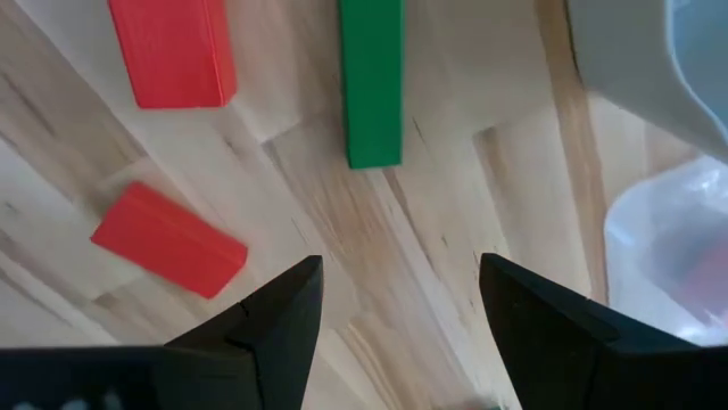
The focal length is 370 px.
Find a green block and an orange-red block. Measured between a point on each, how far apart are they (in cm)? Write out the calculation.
Green block: at (372, 17), depth ≈ 13.7 cm
Orange-red block: at (150, 231), depth ≈ 16.3 cm
Gap in the image plane ≈ 12.8 cm
Depth gap = 16.3 − 13.7 = 2.6 cm
Straight-line distance = √(gap in the image plane² + depth gap²) = √(12.8² + 2.6²) = 13.1 cm
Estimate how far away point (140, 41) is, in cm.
11.5
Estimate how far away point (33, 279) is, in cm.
18.4
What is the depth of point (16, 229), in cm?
16.9
